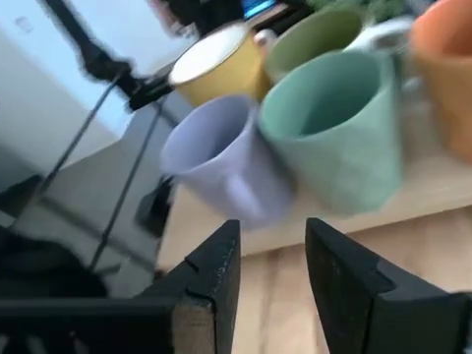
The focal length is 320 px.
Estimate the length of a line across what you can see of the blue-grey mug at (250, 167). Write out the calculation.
Actual size ≈ 11.9 cm
Endpoints: (184, 119), (292, 197)
Size in the image = sqrt((292 - 184)^2 + (197 - 119)^2) = 133 px
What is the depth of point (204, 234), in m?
0.328
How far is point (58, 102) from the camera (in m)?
2.903
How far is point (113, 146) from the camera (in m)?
3.191
